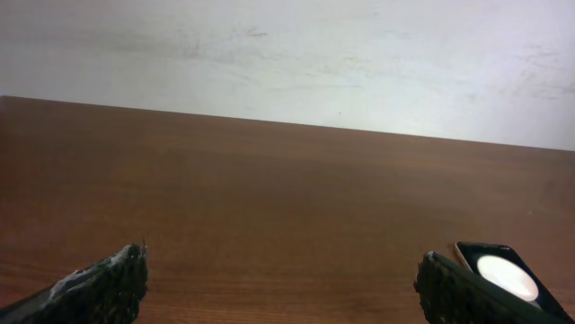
What's the distance to the phone from the camera position in millimeters?

Approximately 336 millimetres

L/R offset to the phone from the tips in millimeters?

Right 238 millimetres

